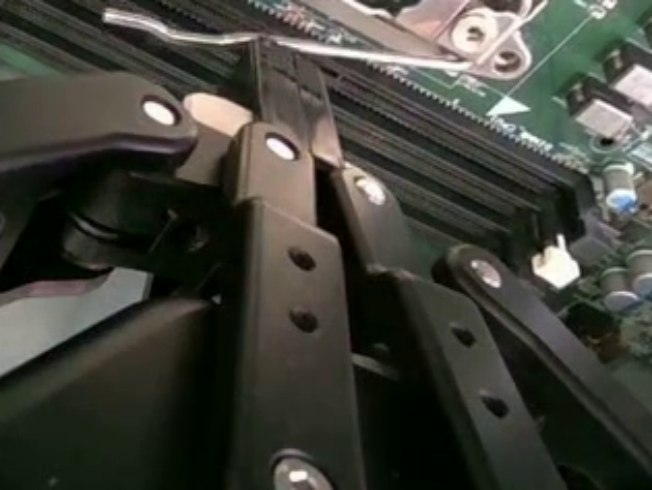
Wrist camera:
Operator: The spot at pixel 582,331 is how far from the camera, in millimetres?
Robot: 236 mm
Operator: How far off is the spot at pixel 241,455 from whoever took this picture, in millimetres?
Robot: 67 mm
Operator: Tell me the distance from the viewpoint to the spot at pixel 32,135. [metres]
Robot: 0.092 m
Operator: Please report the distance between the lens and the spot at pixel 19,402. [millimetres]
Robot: 67 mm
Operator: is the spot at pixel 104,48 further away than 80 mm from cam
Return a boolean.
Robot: true
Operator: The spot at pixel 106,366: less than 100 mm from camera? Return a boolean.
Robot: true
